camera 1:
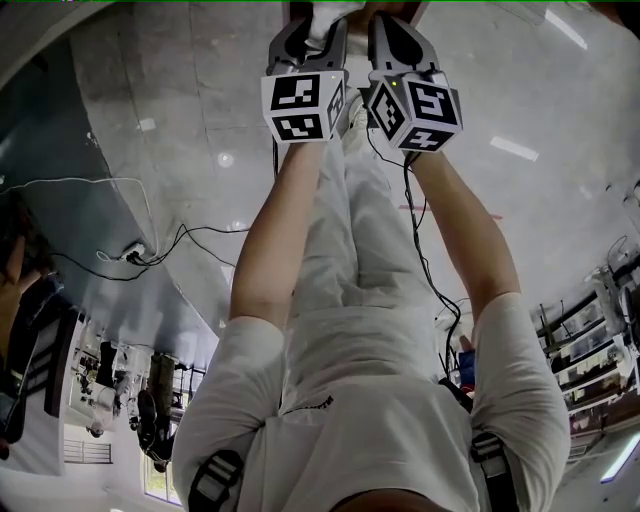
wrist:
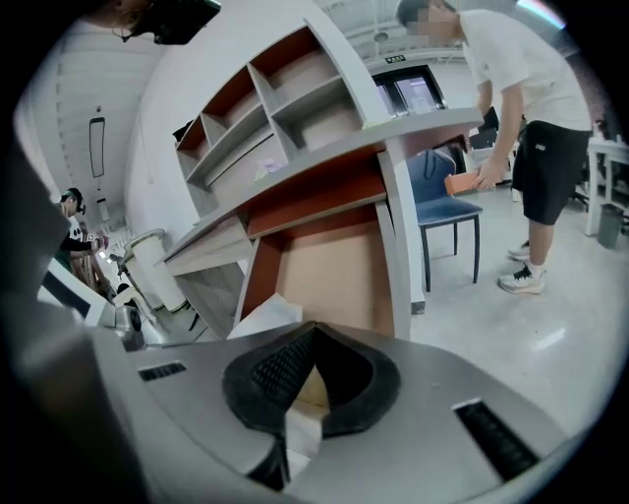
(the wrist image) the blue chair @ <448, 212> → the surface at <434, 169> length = 35.1 cm
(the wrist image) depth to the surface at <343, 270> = 19.4 cm
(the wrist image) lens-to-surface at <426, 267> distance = 69.1 cm
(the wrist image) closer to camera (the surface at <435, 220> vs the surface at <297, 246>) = the surface at <297, 246>
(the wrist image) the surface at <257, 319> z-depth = 12.5 cm
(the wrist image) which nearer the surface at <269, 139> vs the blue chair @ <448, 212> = the surface at <269, 139>
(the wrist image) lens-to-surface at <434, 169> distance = 73.5 cm
